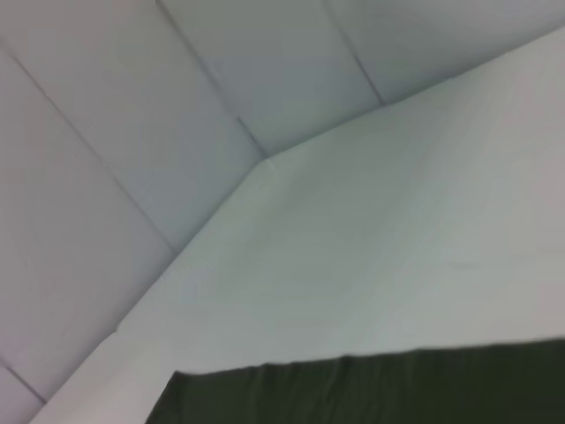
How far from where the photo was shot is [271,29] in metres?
1.168

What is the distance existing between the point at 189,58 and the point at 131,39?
15.3 centimetres

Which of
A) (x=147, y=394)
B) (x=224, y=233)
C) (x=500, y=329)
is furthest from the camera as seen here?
(x=224, y=233)

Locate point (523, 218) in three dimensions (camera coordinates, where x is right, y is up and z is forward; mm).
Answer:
(238, -5, 543)

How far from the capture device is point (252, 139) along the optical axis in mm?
1411

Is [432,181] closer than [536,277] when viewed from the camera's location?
No

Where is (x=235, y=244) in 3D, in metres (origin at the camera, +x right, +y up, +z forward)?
(-0.100, -0.058, 1.018)

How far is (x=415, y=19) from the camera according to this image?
3.313 ft

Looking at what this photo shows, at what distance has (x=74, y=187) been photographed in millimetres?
1058

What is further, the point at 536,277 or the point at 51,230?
the point at 51,230

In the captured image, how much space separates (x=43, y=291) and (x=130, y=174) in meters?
0.307

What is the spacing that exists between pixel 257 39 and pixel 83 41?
371mm

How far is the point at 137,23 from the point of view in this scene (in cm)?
125.0

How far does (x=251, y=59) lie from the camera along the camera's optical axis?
4.097 feet

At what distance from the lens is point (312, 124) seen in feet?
4.203

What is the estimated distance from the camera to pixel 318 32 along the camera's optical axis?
111.8cm

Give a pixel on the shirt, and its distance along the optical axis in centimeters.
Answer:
[371, 389], 47.2 centimeters

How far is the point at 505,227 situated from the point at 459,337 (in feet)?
0.488
